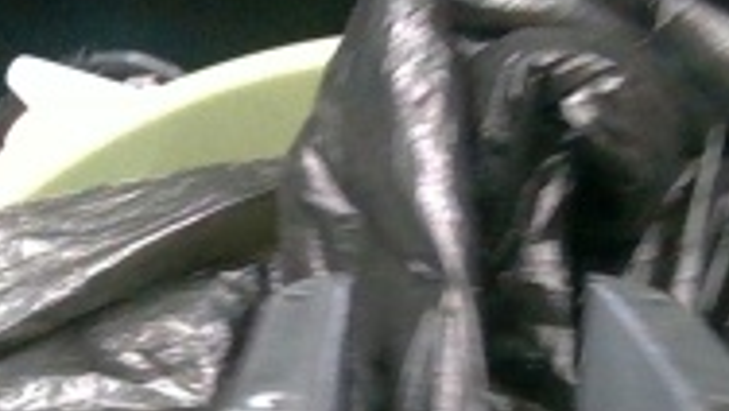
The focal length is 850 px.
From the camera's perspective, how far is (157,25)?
127.2 cm

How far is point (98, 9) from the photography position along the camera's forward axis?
1246 mm

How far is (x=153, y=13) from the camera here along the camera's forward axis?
1.258 m

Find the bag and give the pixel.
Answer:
[649,203]

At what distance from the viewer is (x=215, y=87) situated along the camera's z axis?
204mm
